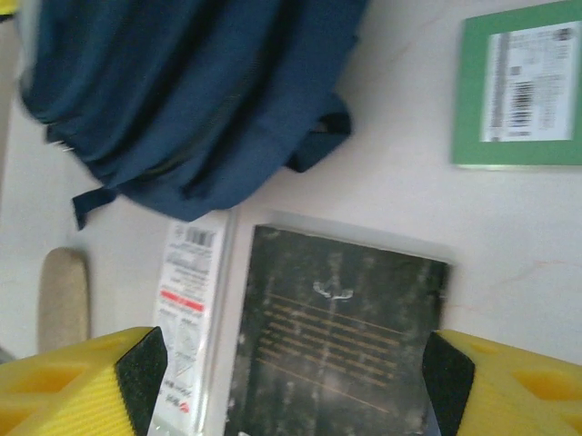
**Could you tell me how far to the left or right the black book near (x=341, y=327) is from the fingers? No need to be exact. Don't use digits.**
right by thirty-four millimetres

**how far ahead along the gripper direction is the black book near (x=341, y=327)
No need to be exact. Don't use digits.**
one hundred twenty millimetres

